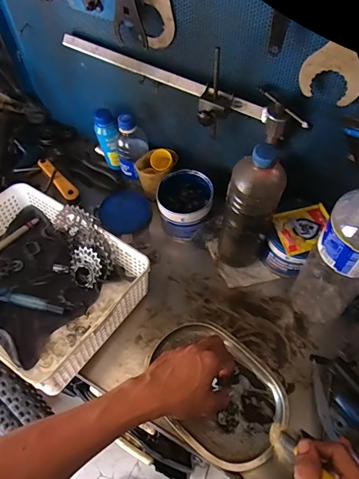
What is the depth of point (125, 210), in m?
0.74
